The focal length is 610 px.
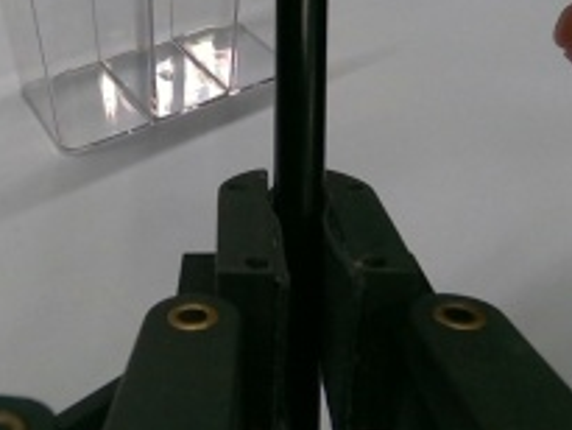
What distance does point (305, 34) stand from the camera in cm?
7.4

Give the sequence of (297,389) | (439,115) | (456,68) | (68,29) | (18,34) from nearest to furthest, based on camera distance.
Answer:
(297,389) < (68,29) < (18,34) < (439,115) < (456,68)

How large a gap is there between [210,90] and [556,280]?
0.16 metres

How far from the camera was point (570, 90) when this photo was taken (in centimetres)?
32.7

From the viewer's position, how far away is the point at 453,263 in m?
0.24

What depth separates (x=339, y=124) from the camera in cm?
28.6

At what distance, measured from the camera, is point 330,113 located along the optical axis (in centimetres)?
29.0

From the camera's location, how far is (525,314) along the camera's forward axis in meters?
0.23

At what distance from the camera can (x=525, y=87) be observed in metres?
0.32

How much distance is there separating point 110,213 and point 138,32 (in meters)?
0.07

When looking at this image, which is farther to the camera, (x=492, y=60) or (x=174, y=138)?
(x=492, y=60)

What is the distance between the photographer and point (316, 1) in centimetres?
7.3

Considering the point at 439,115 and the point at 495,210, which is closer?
the point at 495,210

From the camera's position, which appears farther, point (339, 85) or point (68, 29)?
point (339, 85)

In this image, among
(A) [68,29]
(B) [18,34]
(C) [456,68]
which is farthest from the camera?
(C) [456,68]

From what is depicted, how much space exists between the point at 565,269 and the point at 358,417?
0.624 feet

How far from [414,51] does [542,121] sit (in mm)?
77

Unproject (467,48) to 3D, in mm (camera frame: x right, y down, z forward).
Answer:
(100, -93, 343)

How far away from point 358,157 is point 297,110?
197 mm

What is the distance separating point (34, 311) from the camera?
0.651ft

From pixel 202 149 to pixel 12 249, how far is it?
3.55 inches

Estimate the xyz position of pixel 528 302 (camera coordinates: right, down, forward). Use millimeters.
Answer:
(87, 31, 228)

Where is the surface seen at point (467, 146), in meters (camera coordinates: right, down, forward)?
(0.082, -0.032, 0.285)
